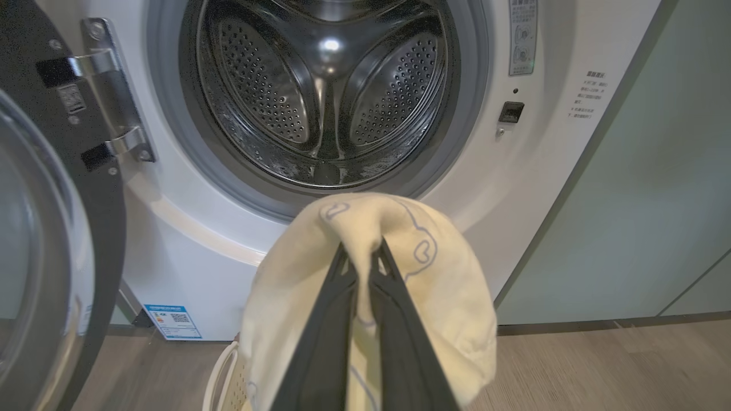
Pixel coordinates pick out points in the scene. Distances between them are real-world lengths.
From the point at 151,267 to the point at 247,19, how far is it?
0.37 m

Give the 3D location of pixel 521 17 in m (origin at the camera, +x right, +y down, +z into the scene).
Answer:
(0.146, -0.171, 0.248)

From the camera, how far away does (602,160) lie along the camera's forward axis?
1.066ft

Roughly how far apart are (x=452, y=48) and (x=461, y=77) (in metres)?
0.03

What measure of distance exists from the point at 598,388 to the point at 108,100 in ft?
3.02

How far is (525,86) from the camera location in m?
0.29

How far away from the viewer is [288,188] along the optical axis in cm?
41.8

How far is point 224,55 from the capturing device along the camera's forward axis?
1.045 feet

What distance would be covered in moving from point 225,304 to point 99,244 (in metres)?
0.24

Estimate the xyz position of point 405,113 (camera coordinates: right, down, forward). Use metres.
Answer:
(0.055, -0.113, 0.358)

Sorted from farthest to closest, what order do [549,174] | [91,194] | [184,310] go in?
[184,310]
[549,174]
[91,194]

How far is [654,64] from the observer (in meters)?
0.26

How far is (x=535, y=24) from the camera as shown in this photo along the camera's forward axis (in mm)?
252

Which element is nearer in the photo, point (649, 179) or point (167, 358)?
point (649, 179)

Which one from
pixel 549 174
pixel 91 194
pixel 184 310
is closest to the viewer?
pixel 91 194

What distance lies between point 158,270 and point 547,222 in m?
0.57

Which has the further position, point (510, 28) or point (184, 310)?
point (184, 310)

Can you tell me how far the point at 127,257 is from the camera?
1.259 ft

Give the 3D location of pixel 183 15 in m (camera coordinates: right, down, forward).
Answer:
(-0.158, -0.164, 0.234)

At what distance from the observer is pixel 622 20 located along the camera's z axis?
0.23 metres

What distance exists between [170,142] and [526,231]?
469mm

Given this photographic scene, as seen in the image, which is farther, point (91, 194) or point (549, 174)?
point (549, 174)

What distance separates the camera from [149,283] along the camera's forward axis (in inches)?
16.61
